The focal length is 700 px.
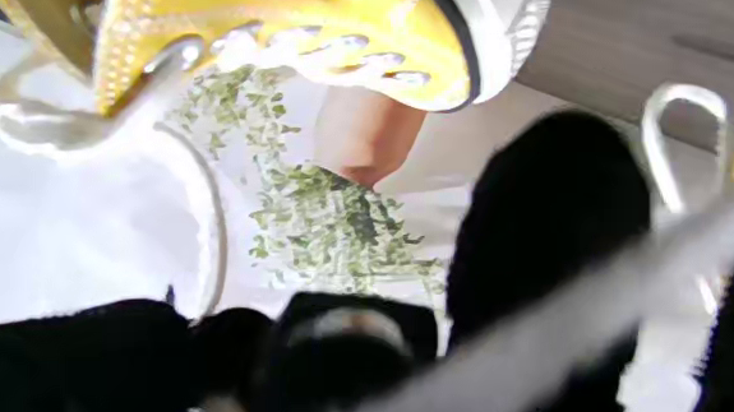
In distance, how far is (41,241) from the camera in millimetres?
647

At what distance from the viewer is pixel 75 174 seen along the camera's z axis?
2.063 feet

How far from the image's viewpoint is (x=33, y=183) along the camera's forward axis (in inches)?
25.64

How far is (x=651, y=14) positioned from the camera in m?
0.212

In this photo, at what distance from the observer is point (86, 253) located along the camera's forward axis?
0.625 metres

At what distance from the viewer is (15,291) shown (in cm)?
65.8
